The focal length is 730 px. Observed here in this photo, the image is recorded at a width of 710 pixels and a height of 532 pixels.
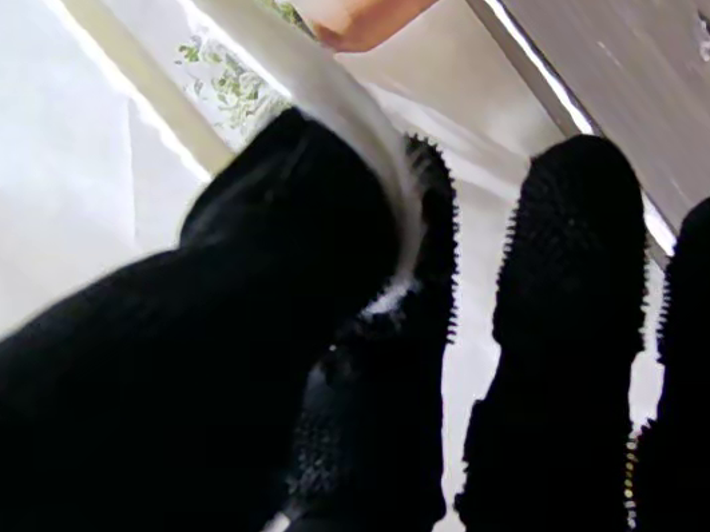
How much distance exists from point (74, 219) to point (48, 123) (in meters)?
0.07

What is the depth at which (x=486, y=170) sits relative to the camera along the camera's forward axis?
47.3cm

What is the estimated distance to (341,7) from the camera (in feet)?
1.68

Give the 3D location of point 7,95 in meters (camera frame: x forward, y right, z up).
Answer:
(0.602, -0.246, 0.125)

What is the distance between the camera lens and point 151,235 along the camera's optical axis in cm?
56.5

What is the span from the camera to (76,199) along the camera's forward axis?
1.912 feet

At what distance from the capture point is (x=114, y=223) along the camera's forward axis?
1.882 ft

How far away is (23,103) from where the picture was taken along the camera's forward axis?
598 millimetres

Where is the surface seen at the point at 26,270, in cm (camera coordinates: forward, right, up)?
(59.2, -22.9, -0.3)

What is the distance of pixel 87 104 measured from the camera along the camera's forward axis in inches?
22.95

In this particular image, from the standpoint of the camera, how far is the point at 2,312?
1.959ft

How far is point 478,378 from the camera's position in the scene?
466 millimetres

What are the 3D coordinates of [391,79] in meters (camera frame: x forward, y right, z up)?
(0.498, 0.026, 0.125)

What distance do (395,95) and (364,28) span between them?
0.05m
